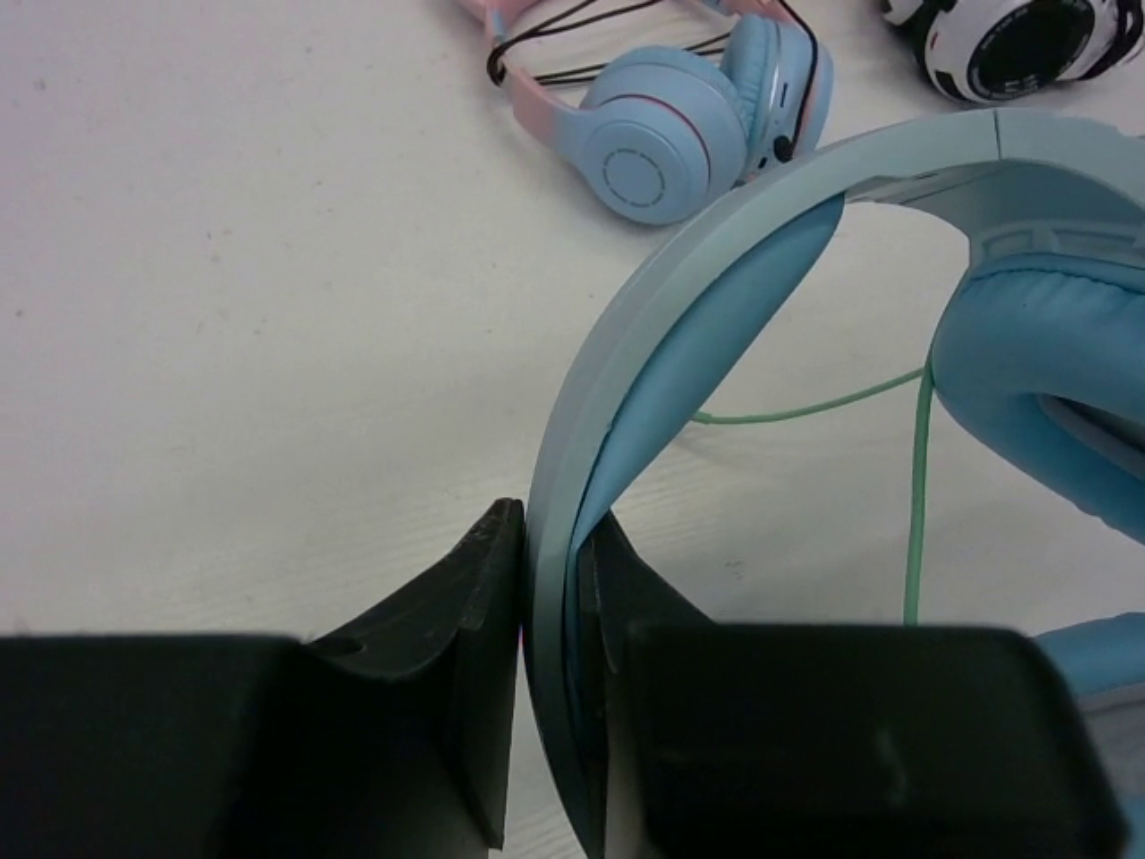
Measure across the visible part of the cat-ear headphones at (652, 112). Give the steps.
True span ≈ 15.7 cm
Endpoints: (514, 112), (825, 112)
Apparent span = 825 − 514 = 311 px
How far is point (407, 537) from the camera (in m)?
0.30
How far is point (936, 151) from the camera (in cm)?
11.9
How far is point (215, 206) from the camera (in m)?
0.34
